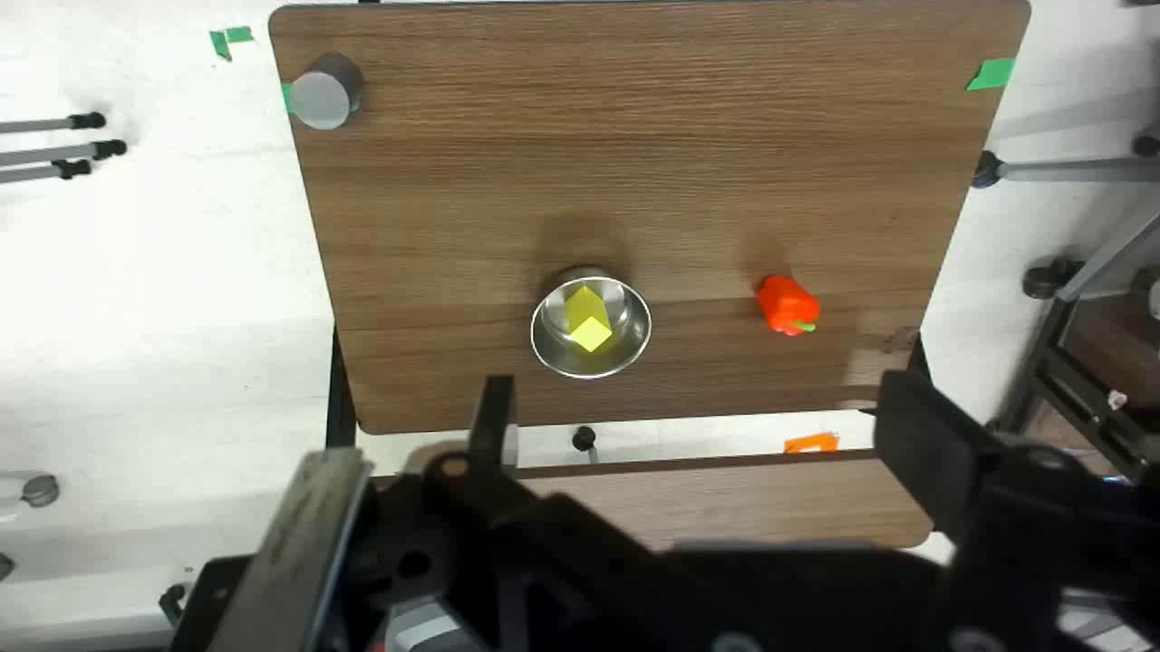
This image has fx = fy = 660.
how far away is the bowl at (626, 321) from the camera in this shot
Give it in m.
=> 0.705 metres
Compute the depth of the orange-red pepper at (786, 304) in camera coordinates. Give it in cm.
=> 64.7 centimetres
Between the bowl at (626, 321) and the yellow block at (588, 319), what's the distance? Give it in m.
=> 0.067 metres
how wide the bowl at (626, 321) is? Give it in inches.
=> 5.0 inches
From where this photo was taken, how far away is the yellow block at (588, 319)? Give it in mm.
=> 652 millimetres
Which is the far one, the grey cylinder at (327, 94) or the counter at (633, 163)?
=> The counter
